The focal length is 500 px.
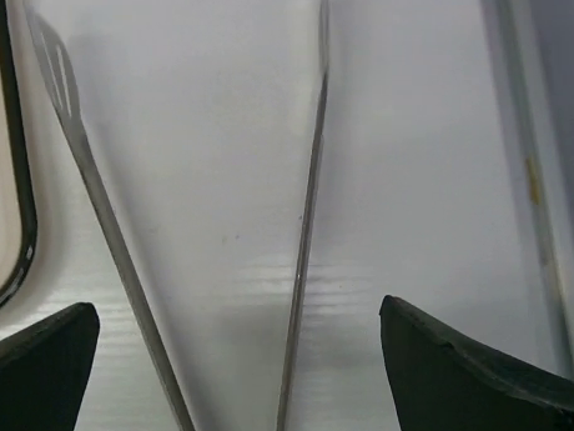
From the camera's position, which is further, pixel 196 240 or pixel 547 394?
pixel 196 240

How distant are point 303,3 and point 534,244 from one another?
0.167 metres

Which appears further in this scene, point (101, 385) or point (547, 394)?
point (101, 385)

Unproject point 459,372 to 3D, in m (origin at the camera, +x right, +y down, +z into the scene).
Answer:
(0.032, 0.029, 0.093)

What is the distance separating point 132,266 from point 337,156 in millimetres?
113

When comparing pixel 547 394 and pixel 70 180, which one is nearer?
pixel 547 394

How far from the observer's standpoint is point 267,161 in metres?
0.245

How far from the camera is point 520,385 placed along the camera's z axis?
0.270 ft

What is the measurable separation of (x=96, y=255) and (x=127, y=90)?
3.38 inches

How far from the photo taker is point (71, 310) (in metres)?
0.130

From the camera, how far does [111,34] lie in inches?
10.16

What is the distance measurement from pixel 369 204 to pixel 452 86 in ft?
0.242

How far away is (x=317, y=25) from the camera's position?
0.261 m

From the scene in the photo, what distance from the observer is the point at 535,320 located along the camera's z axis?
0.764 ft

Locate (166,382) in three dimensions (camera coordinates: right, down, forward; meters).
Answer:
(-0.056, 0.078, 0.221)

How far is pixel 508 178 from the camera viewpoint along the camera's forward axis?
0.247 meters

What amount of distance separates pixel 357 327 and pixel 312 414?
0.044m

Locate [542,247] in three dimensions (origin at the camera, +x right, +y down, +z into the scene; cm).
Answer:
(12.2, 1.6, 24.2)

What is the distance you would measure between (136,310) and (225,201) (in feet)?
0.220

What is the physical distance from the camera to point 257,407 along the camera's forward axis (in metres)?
0.220

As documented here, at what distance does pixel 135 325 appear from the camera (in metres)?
0.226
